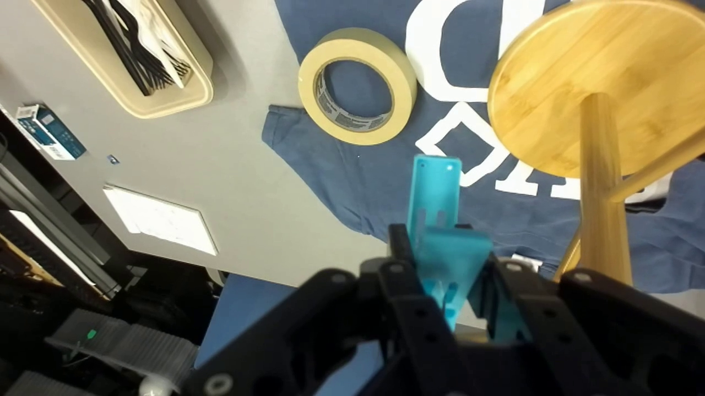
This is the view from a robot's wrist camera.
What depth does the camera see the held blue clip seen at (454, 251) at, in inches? 5.5 in.
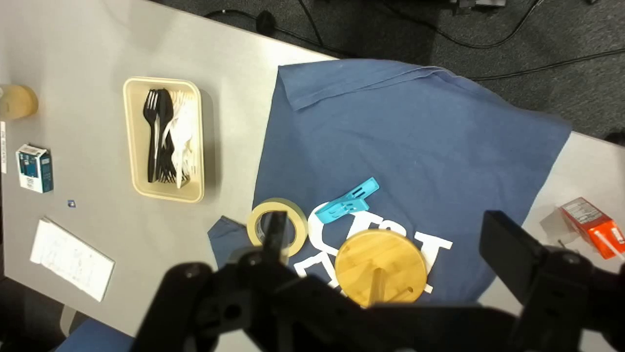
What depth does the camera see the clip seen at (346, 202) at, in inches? 24.2 in.
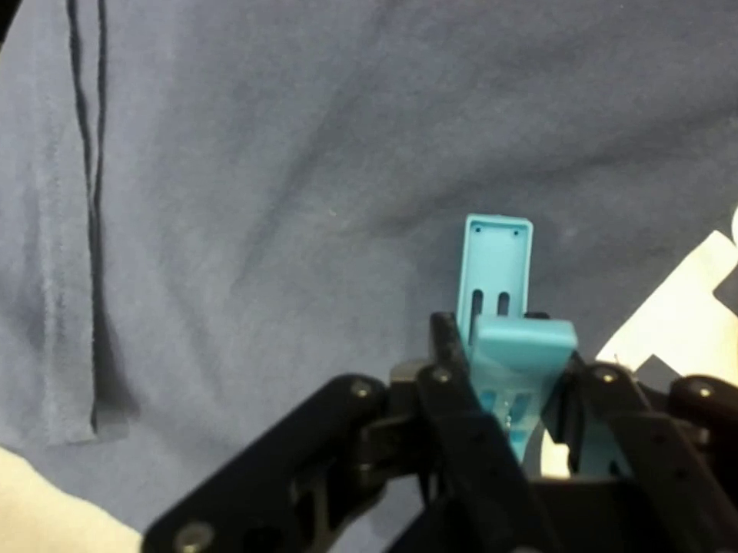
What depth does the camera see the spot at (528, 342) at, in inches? 5.3 in.
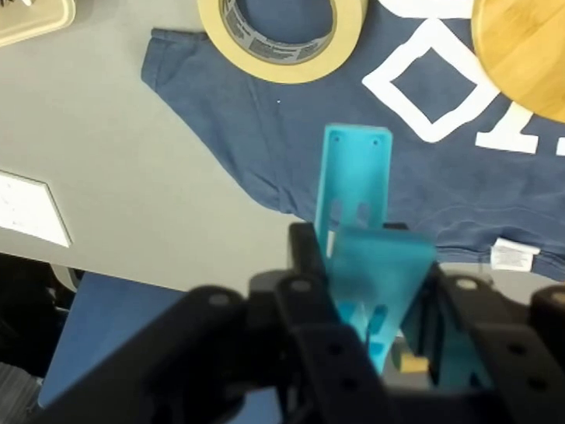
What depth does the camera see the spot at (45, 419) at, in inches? 3.4 in.
